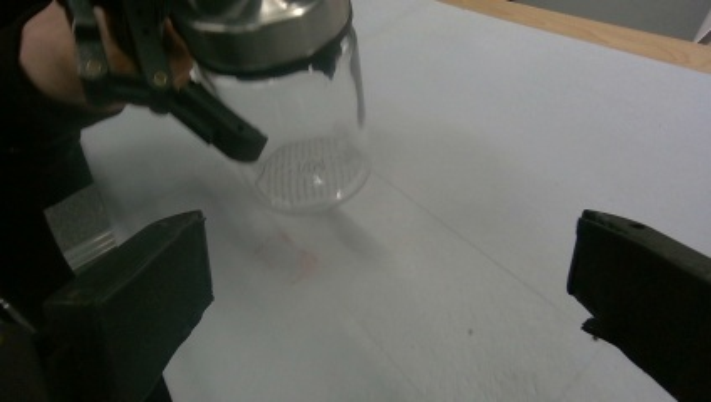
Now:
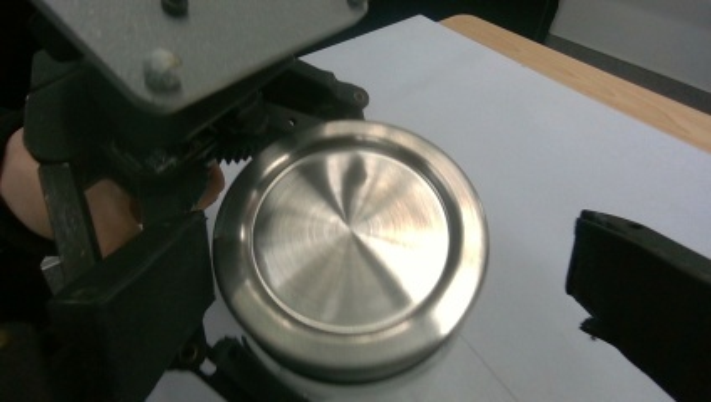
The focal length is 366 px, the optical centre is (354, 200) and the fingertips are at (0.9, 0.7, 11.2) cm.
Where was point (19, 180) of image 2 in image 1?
[37, 46]
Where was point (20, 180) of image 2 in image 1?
[39, 46]
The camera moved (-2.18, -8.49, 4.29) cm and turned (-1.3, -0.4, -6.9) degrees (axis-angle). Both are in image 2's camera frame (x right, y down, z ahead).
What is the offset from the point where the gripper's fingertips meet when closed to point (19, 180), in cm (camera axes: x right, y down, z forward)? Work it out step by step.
Match in image 1: (37, 46)
Lens distortion: small
Without the rotation = (37, 46) rotated by (1.3, 0.4, 6.9) degrees = (59, 0)
Parallax in y = 0 - 180 = -180 px
Pixels from centre = 0 - 200 = -200 px
Depth = (focal length × move down - pixels from centre × move ahead) / parallax = (366 × (-8.49) - (-200) × 4.29) / (-180) = (-3107.34 - (-858)) / (-180) = -2249.34 / (-180) = 12.5 cm
Right of the camera ≈ -11.6 cm
Down from the camera ≈ -0.7 cm
Offset = (right, down, depth) - fingertips = (-11.6, -0.7, 12.5) - (0.9, 0.7, 11.2) = (-12.5, -1.4, 1.3) cm
Between the fingers? no
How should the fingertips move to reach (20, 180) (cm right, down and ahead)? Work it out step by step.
Match in image 1: (39, 46)
Lens distortion: small
Without the rotation = (39, 46) rotated by (1.3, 0.4, 6.9) degrees = (61, 0)
Parallax in y = 0 - 180 = -180 px
Pixels from centre = 0 - 200 = -200 px
Depth = (focal length × move down - pixels from centre × move ahead) / parallax = (366 × (-8.49) - (-200) × 4.29) / (-180) = (-3107.34 - (-858)) / (-180) = -2249.34 / (-180) = 12.5 cm
Right of the camera = (x - centre x) × depth / focal length = (20 - 354) × 12.5 / 366 = -11.4 cm
Down from the camera = (y - centre y) × depth / focal length = (180 - 200) × 12.5 / 366 = -0.7 cm
Offset = (right, down, depth) - fingertips = (-11.4, -0.7, 12.5) - (0.9, 0.7, 11.2) = (-12.3, -1.4, 1.3) cm
Between the fingers? no
